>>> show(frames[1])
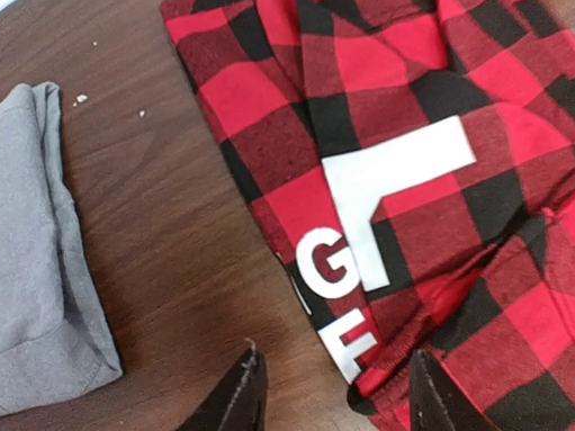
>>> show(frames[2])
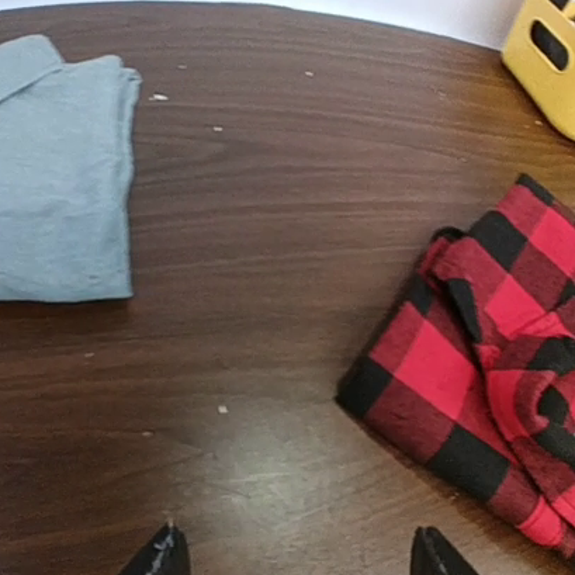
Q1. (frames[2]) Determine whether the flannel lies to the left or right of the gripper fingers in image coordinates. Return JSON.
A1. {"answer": "right"}

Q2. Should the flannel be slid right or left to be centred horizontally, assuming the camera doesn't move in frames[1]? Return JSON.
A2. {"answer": "left"}

